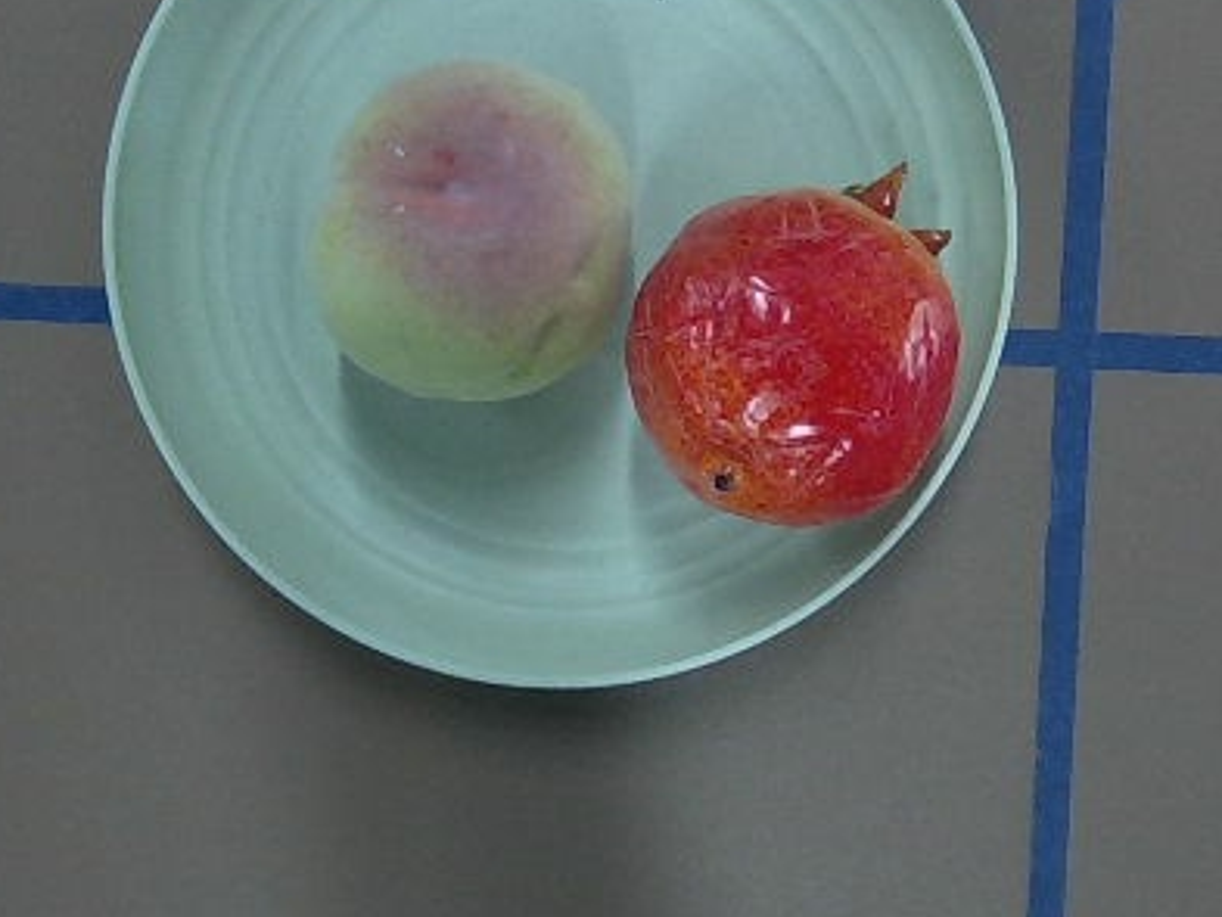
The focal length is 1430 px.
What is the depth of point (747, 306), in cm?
30.4
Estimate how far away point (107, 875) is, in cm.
39.6
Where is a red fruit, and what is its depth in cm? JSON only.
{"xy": [797, 321], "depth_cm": 30.3}
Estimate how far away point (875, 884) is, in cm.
39.3
